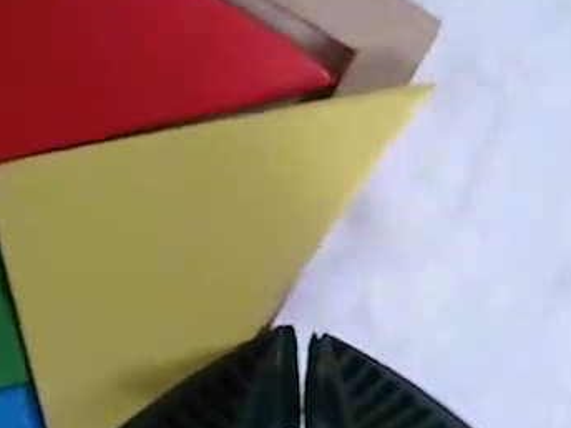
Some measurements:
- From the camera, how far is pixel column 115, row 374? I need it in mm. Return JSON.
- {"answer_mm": 124}
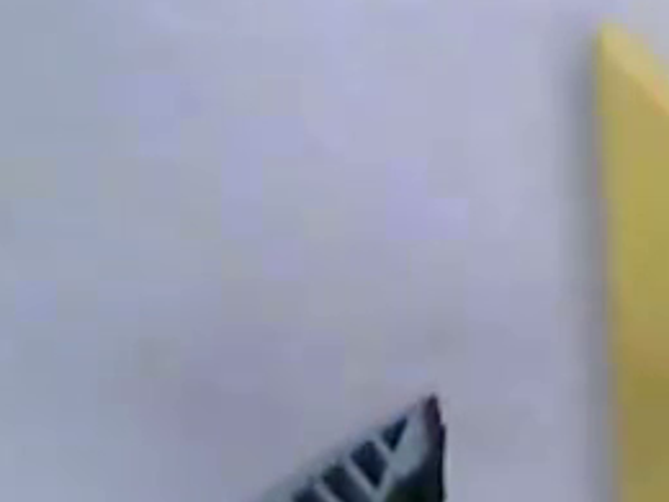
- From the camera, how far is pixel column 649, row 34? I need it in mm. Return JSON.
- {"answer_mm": 124}
